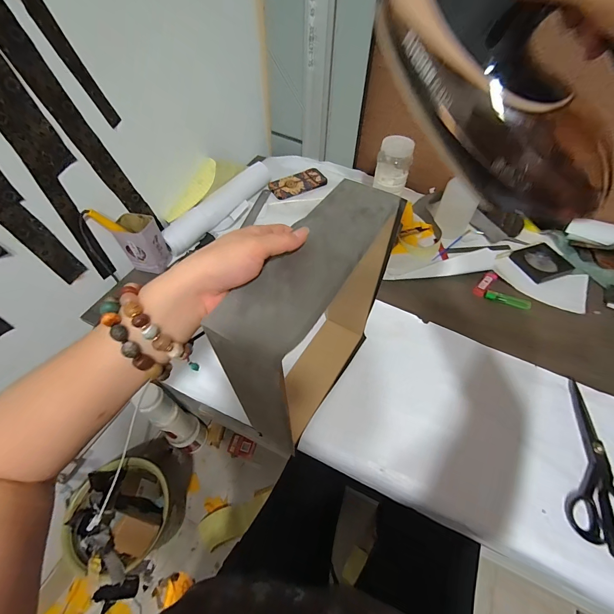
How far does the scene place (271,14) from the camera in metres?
0.77

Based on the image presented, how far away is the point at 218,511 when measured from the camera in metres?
1.02

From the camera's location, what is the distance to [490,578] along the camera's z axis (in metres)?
0.90

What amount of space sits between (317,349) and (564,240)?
0.65 m

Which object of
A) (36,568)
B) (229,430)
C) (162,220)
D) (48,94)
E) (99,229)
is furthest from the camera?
(229,430)

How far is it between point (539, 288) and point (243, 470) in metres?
1.04

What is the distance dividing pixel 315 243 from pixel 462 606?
59.5 centimetres

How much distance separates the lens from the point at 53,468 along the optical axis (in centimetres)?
27.2

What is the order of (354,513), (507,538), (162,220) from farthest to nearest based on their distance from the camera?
1. (354,513)
2. (162,220)
3. (507,538)

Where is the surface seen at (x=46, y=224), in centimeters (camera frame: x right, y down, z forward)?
(-45.3, -14.3, 53.9)

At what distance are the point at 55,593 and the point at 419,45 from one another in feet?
4.92

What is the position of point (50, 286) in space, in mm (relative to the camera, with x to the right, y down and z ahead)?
(-481, -38, 582)

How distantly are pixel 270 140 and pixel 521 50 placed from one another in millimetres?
888

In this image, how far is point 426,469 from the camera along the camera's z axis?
464mm

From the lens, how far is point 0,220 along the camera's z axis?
47.9cm

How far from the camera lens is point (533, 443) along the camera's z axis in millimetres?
480

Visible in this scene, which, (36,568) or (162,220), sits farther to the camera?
(162,220)

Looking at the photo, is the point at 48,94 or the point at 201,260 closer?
the point at 201,260

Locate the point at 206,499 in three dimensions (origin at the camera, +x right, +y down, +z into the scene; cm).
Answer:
(-34.0, 65.2, 105.1)

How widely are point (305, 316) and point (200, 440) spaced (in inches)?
43.12

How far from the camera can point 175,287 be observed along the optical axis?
0.25 m

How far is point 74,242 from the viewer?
1.950ft
